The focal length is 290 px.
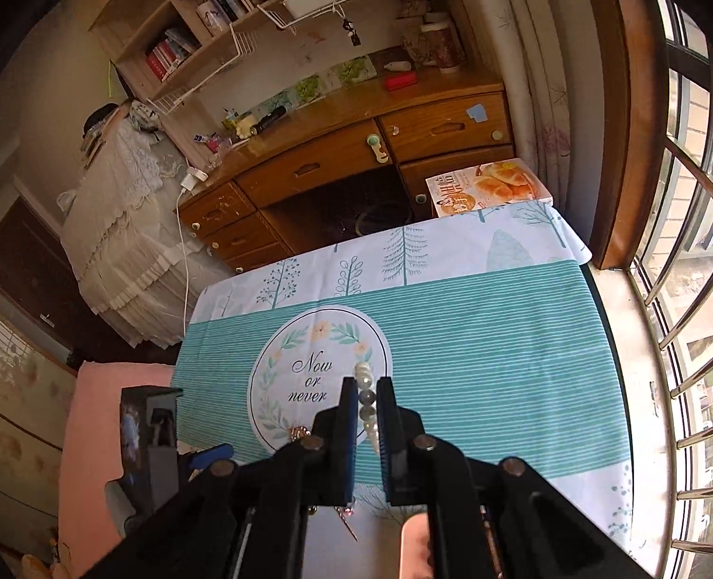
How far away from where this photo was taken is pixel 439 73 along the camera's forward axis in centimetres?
68.9

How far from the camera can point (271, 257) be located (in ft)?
3.720

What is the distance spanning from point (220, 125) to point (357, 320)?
1.306m

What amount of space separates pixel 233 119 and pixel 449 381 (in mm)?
1365

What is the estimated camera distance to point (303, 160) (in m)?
0.783

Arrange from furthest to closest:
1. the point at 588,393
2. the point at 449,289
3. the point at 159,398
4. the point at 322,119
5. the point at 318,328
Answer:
the point at 322,119 → the point at 318,328 → the point at 449,289 → the point at 588,393 → the point at 159,398

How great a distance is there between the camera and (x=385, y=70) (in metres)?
0.926

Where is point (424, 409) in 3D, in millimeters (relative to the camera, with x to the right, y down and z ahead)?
(65, 116, 259)

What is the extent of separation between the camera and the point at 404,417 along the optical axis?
0.086 metres

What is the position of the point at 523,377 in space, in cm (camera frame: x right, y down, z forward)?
(15.8, 8.1, 23.4)

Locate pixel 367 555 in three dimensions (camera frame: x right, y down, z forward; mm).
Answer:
(8, 247, 187)

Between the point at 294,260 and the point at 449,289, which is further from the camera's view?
the point at 294,260

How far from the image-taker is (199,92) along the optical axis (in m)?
0.844

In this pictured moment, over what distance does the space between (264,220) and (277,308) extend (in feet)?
2.165

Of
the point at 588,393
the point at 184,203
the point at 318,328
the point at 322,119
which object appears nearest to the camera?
the point at 588,393

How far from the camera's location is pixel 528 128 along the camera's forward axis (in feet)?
1.869

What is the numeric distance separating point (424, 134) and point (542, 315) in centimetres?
59.7

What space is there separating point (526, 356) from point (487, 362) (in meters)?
0.041

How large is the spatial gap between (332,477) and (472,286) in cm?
29.4

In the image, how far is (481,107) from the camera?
57.3 centimetres

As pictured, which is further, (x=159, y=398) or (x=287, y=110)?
(x=287, y=110)

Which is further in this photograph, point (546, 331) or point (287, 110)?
point (287, 110)

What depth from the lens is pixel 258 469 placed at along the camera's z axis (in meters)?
0.059
